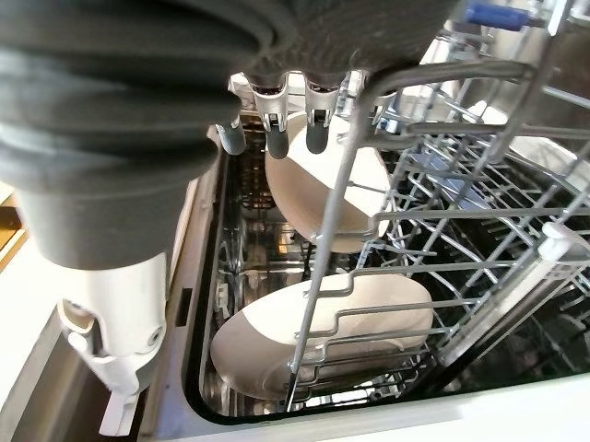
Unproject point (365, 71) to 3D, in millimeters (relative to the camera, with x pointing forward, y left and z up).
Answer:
(79, -23, 45)

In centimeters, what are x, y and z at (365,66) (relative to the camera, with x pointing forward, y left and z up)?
(7.7, -2.2, 4.4)

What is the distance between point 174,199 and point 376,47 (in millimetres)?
59

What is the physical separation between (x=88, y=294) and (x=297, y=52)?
0.233ft

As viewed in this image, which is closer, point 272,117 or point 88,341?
point 88,341

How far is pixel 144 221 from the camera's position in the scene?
0.058 metres

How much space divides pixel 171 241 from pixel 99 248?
1.6cm

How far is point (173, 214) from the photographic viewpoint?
0.064 m

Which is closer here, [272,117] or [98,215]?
[98,215]

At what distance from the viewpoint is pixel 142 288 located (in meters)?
0.067

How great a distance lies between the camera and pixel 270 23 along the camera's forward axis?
0.180 feet

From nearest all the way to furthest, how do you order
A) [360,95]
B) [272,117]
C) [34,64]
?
[34,64]
[360,95]
[272,117]

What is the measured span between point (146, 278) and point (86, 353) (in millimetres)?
24

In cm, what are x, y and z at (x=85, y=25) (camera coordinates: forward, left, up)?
(3.8, 2.6, 2.8)

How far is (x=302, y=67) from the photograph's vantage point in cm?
7.5

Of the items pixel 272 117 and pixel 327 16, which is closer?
pixel 327 16

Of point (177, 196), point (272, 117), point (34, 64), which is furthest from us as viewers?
point (272, 117)

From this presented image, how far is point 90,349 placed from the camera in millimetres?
70

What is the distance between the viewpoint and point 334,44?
2.62 inches

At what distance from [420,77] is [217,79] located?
0.055 meters

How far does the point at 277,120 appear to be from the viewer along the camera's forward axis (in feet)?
0.503

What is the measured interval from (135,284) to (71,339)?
0.068ft

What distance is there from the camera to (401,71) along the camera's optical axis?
0.077 metres
